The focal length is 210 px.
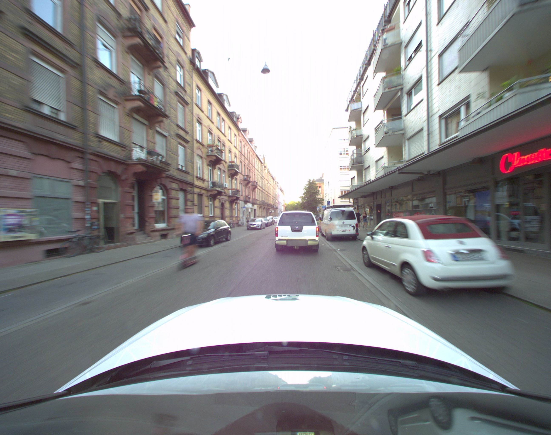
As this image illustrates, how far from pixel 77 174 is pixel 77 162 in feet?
1.65

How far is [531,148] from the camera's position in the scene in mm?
6082

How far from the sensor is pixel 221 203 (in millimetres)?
26041

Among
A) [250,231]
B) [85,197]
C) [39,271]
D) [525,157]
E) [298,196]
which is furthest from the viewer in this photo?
[298,196]

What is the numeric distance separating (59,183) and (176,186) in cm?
795

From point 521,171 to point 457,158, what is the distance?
1.99 m

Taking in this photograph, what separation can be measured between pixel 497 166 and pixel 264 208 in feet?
167

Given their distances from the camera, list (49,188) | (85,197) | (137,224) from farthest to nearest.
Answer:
1. (137,224)
2. (85,197)
3. (49,188)

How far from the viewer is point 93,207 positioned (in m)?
9.33

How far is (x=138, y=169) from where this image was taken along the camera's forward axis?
11.2 meters

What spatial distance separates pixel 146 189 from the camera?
42.0ft

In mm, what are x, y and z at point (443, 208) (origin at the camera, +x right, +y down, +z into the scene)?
(7853, -349, 9871)

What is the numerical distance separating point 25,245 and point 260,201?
4420 centimetres

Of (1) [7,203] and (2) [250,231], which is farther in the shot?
(2) [250,231]

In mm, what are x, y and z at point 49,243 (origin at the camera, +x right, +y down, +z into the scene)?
(-8620, 1013, 7719)

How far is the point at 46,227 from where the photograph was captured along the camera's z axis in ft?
25.5

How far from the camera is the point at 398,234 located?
4606 millimetres

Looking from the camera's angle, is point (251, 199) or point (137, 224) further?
point (251, 199)

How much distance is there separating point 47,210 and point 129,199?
12.0 ft

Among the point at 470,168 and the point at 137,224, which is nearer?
the point at 470,168

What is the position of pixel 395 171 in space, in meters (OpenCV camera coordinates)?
(6.08, -2.31, 10.78)

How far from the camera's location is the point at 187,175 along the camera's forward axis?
17686 millimetres

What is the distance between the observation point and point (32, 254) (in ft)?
23.5
